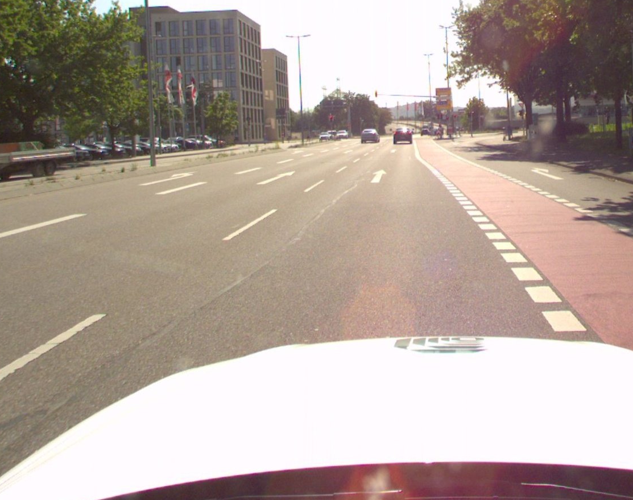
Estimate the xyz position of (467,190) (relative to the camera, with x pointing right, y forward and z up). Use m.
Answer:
(3.70, 13.13, 1.37)

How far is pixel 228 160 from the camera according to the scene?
28.9 m

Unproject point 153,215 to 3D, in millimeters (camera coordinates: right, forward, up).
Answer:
(-2873, 11125, 707)

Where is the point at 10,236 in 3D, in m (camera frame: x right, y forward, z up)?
(-4.39, 9.47, 0.31)

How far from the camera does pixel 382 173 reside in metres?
18.9

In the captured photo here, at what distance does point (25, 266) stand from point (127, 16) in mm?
33204

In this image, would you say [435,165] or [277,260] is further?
[435,165]

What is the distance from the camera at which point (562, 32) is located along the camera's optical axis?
24053 millimetres

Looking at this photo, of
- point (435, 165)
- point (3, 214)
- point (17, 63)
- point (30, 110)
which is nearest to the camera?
point (3, 214)

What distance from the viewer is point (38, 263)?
24.9 ft

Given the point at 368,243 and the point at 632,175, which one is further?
the point at 632,175

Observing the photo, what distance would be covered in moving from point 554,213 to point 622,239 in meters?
2.36

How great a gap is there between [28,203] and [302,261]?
9148mm

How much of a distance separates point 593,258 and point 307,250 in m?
3.55

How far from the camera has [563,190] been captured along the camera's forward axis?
12.4 m

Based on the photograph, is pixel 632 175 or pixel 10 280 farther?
pixel 632 175

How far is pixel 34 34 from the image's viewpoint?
33.8 m

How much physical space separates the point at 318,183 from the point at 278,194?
8.13 ft

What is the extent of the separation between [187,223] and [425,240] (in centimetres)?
439

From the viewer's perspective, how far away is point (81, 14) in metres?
35.3

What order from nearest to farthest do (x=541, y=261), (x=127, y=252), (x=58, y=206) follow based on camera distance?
(x=541, y=261), (x=127, y=252), (x=58, y=206)

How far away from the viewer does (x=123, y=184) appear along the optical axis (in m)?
17.5

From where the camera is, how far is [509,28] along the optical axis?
27.3m
